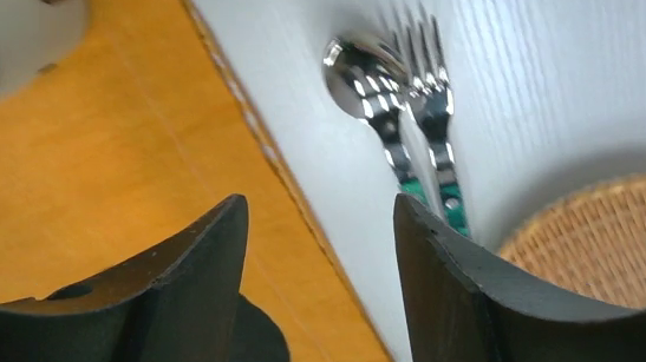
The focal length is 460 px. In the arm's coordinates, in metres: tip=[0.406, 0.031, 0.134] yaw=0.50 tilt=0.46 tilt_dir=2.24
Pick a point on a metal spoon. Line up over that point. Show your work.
Metal spoon: at (366, 74)
Spot straight below the gripper: (337, 98)
Gap right in the picture ≈ 0.015 m
Gap up in the picture ≈ 0.015 m
Picture right, in the arm's axes = (cos(yaw), sin(yaw)) = (cos(0.50), sin(0.50)) = (0.878, 0.479)
Picture up, in the arm's axes = (-sin(yaw), cos(yaw)) = (-0.479, 0.878)
Move = gap right × picture right + gap up × picture up = 0.015 × (0.878, 0.479) + 0.015 × (-0.479, 0.878) = (0.006, 0.020) m
Goal = tip + move = (0.406, 0.031) + (0.006, 0.020) = (0.412, 0.051) m
Distance to move = √(0.006² + 0.020²) = 0.021 m
Already lined up (within 0.02 m)? 0.021 ≥ 0.02, so no
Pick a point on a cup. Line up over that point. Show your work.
Cup: at (19, 1)
Spot straight below the gripper: (337, 98)
Gap right in the picture ≈ -0.130 m
Gap up in the picture ≈ 0.052 m
Picture right, in the arm's axes = (cos(yaw), sin(yaw)) = (cos(0.50), sin(0.50)) = (0.878, 0.479)
Picture up, in the arm's axes = (-sin(yaw), cos(yaw)) = (-0.479, 0.878)
Move = gap right × picture right + gap up × picture up = -0.130 × (0.878, 0.479) + 0.052 × (-0.479, 0.878) = (-0.139, -0.017) m
Goal = tip + move = (0.406, 0.031) + (-0.139, -0.017) = (0.267, 0.014) m
Distance to move = √((-0.139)² + (-0.017)²) = 0.140 m
Already lined up (within 0.02 m)? 0.140 ≥ 0.02, so no
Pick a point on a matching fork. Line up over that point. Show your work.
Matching fork: at (418, 43)
Spot straight below the gripper: (337, 98)
Gap right in the picture ≈ 0.040 m
Gap up in the picture ≈ 0.028 m
Picture right, in the arm's axes = (cos(yaw), sin(yaw)) = (cos(0.50), sin(0.50)) = (0.878, 0.479)
Picture up, in the arm's axes = (-sin(yaw), cos(yaw)) = (-0.479, 0.878)
Move = gap right × picture right + gap up × picture up = 0.040 × (0.878, 0.479) + 0.028 × (-0.479, 0.878) = (0.022, 0.044) m
Goal = tip + move = (0.406, 0.031) + (0.022, 0.044) = (0.428, 0.075) m
Distance to move = √(0.022² + 0.044²) = 0.049 m
Already lined up (within 0.02 m)? 0.049 ≥ 0.02, so no
